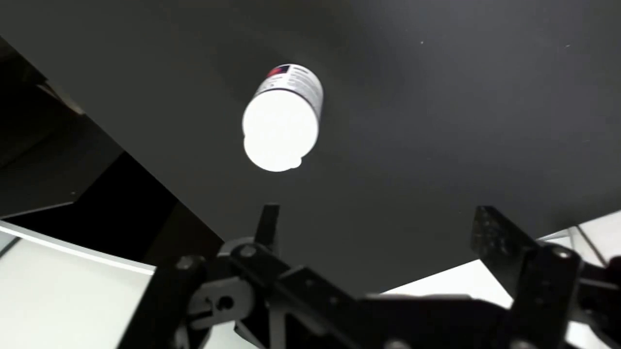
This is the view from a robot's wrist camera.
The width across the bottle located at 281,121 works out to 2 inches.
